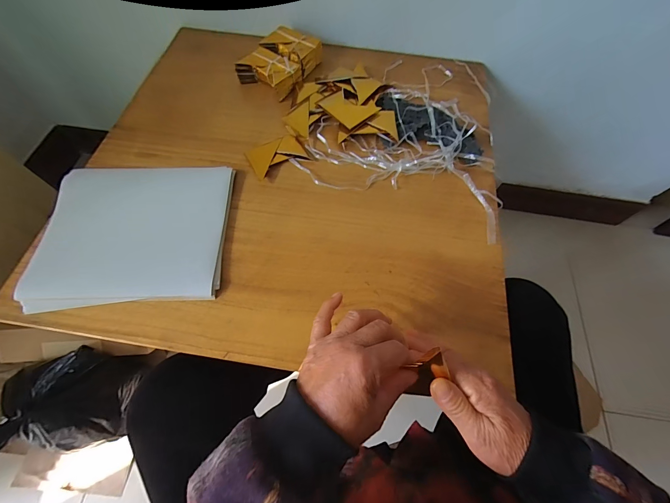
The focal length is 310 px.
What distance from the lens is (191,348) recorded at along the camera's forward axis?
38.7 centimetres

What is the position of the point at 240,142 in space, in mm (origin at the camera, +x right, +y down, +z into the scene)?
(-166, -192, 546)

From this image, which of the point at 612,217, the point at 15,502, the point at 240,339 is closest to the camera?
the point at 240,339

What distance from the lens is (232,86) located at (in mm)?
605

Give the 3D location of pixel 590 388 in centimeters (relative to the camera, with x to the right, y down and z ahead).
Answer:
(65.3, 34.8, 79.0)

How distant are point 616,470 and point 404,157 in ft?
1.444

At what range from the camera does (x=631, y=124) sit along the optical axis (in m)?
0.875

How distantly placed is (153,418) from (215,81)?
59.7 centimetres

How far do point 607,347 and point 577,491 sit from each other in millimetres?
2010

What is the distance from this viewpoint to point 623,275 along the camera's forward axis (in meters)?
1.334

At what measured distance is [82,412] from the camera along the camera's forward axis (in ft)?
2.048

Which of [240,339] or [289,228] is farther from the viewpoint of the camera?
[289,228]

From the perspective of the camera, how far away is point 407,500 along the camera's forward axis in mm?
276

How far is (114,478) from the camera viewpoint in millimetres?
683

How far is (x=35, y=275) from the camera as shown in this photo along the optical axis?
0.418m

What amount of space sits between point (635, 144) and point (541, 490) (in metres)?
1.065

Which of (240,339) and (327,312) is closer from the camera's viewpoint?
(327,312)

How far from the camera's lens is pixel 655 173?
2.846 feet

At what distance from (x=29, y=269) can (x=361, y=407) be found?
1.585 ft

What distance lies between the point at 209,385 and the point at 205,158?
37.4 cm

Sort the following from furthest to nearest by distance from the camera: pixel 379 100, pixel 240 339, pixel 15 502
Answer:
pixel 15 502
pixel 379 100
pixel 240 339

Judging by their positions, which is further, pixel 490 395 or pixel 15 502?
pixel 15 502

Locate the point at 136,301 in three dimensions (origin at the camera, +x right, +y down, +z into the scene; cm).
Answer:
(-25.7, 6.5, 40.2)
